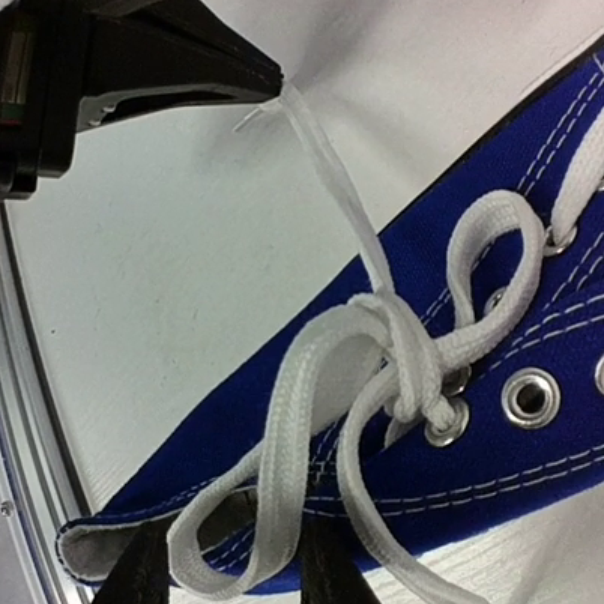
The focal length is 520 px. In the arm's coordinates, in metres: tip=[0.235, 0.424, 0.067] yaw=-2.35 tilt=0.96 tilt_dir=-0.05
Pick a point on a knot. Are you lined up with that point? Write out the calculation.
Knot: at (404, 382)
Where the gripper would land if lowered vertically: (402, 478)
Gap right in the image ≈ 0.029 m
Gap up in the image ≈ 0.030 m
Image right, in the arm's axes = (cos(yaw), sin(yaw)) = (cos(-2.35), sin(-2.35)) = (-0.703, -0.711)
Image up, in the arm's axes = (-sin(yaw), cos(yaw)) = (0.711, -0.703)
Move = gap right × image right + gap up × image up = 0.029 × (-0.703, -0.711) + 0.030 × (0.711, -0.703) = (0.001, -0.042) m
New position = tip + move = (0.235, 0.424) + (0.001, -0.042) = (0.236, 0.382) m
Length of the move = √(0.001² + (-0.042)²) = 0.042 m
Lined up (within 0.02 m)? 0.042 ≥ 0.02, so no
